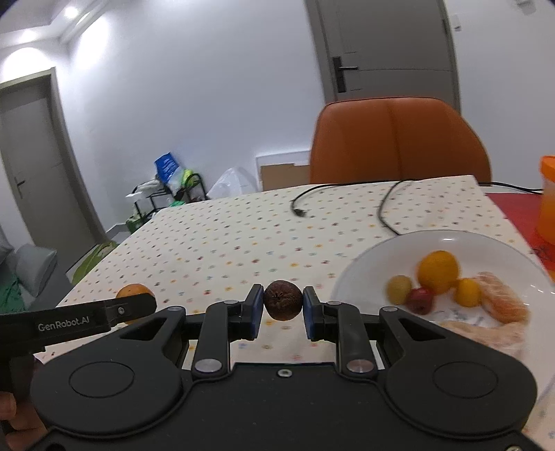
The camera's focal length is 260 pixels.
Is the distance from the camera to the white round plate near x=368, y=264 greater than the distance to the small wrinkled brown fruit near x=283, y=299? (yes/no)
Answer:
Yes
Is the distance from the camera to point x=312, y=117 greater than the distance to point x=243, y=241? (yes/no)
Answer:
Yes
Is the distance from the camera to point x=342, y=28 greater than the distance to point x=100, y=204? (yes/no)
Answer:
No
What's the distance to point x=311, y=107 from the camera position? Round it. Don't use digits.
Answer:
One hundred fifty centimetres
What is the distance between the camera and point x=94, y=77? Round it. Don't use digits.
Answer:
One hundred fifty-nine centimetres
